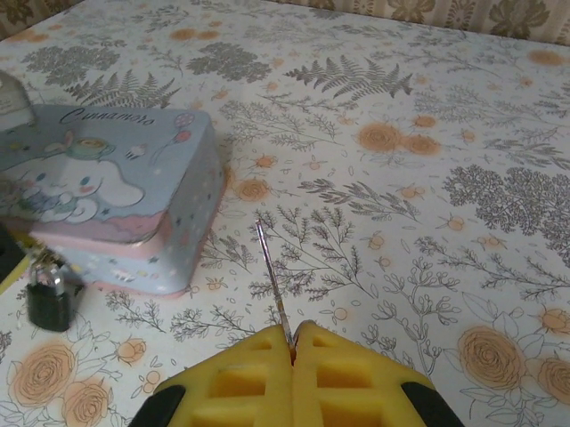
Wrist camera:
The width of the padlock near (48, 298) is three centimetres.
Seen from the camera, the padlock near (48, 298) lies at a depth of twenty-three centimetres.
